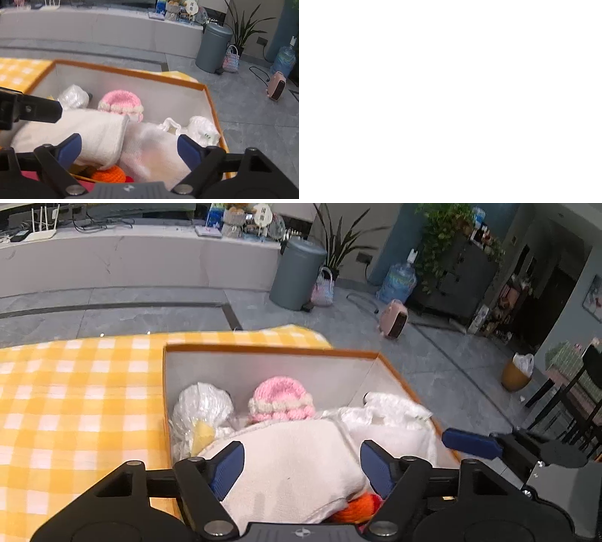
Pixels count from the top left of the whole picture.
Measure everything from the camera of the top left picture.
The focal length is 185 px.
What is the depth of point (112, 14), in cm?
149.4
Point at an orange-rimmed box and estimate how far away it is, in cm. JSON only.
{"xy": [130, 72], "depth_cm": 32.4}
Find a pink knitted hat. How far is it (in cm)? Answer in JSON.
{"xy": [120, 104], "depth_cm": 33.3}
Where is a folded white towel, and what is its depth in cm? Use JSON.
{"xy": [89, 135], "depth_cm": 20.4}
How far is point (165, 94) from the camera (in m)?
0.333
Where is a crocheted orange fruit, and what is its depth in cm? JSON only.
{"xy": [108, 173], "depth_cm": 19.5}
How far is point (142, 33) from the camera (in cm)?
158.7
